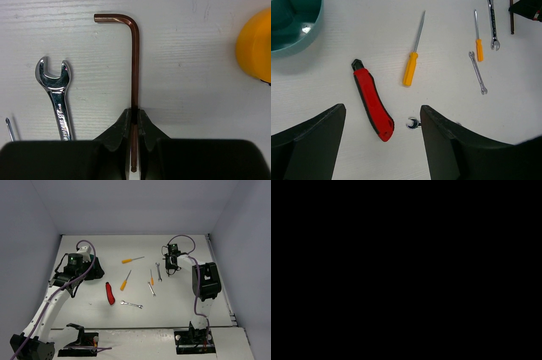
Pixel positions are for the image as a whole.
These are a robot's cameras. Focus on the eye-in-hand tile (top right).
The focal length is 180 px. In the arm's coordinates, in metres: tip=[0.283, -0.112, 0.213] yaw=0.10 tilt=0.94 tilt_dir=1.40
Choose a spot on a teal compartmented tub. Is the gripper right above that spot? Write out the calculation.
Teal compartmented tub: pixel (283, 37)
Where the gripper would land: (349, 96)
Offset right in the image ≈ -0.106 m
Offset up in the image ≈ 0.094 m
Image right, in the arm's axes = (cos(yaw), sin(yaw)) = (cos(0.10), sin(0.10)) = (0.995, 0.100)
Image up, in the arm's axes = (-sin(yaw), cos(yaw)) = (-0.100, 0.995)
Move = offset right · image right + offset up · image up = -0.106 · (0.995, 0.100) + 0.094 · (-0.100, 0.995) = (-0.115, 0.083) m
Goal = tip + move = (0.283, -0.112) + (-0.115, 0.083) = (0.168, -0.029) m
Distance to move = √((-0.115)² + 0.083²) = 0.142 m
Lined up (within 0.02 m)? 0.142 ≥ 0.02, so no
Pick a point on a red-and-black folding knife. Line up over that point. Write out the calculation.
Red-and-black folding knife: pixel (372, 101)
Where the gripper would land: (349, 96)
Offset right in the image ≈ 0.039 m
Offset up in the image ≈ -0.007 m
Image right, in the arm's axes = (cos(yaw), sin(yaw)) = (cos(0.10), sin(0.10)) = (0.995, 0.100)
Image up, in the arm's axes = (-sin(yaw), cos(yaw)) = (-0.100, 0.995)
Move = offset right · image right + offset up · image up = 0.039 · (0.995, 0.100) + (-0.007) · (-0.100, 0.995) = (0.040, -0.003) m
Goal = tip + move = (0.283, -0.112) + (0.040, -0.003) = (0.323, -0.115) m
Distance to move = √(0.040² + (-0.003)²) = 0.040 m
Lined up before the move (within 0.02 m)? 0.040 ≥ 0.02, so no
